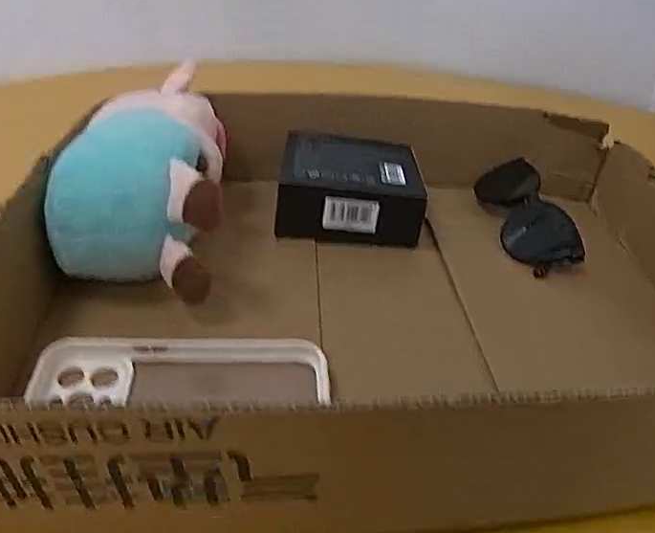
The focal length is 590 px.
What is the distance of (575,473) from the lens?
199 millimetres

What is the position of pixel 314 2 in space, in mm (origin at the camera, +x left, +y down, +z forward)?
(37, -416, 861)

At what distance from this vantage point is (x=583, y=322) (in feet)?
1.130

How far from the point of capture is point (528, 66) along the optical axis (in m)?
0.933

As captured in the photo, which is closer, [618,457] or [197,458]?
[197,458]

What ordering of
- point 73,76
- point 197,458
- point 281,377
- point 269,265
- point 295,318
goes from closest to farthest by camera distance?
point 197,458, point 281,377, point 295,318, point 269,265, point 73,76

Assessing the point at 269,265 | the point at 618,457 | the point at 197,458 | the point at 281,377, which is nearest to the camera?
the point at 197,458

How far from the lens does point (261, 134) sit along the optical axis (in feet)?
1.515

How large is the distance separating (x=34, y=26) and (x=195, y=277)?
0.784m

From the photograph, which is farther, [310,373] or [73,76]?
[73,76]

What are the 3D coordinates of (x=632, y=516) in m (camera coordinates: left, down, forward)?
(-0.140, 0.112, 0.227)

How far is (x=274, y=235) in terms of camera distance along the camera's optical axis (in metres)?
0.405

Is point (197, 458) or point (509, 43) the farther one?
point (509, 43)

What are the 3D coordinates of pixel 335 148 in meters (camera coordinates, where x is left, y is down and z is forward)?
(-0.004, -0.088, 0.434)

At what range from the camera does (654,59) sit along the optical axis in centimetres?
92.4

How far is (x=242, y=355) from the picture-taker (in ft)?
0.972

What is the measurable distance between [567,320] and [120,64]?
81.2 cm

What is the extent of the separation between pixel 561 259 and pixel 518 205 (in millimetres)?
68

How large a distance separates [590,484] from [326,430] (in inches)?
4.60

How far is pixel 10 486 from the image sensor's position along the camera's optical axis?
176 mm

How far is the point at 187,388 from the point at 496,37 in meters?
0.839

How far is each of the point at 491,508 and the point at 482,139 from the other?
345 millimetres

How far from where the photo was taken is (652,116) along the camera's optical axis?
94.4cm
